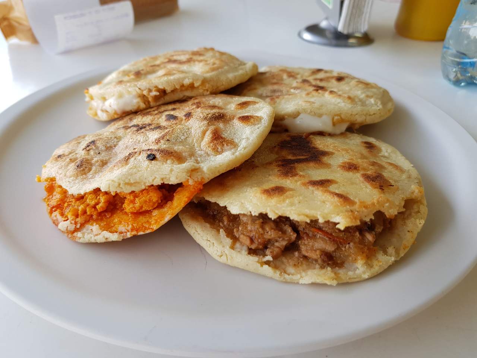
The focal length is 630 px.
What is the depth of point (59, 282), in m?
0.293
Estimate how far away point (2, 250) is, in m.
0.308
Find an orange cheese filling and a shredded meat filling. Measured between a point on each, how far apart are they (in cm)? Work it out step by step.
Orange cheese filling: at (117, 206), depth ≈ 32.9 cm
Shredded meat filling: at (296, 235), depth ≈ 31.6 cm
Difference in the image plane ≈ 9.3 cm
Depth difference = 32.9 - 31.6 = 1.3 cm
Total distance = √(difference in the image plane² + depth difference²) = √(9.3² + 1.3²) = 9.4 cm
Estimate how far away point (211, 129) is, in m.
0.328
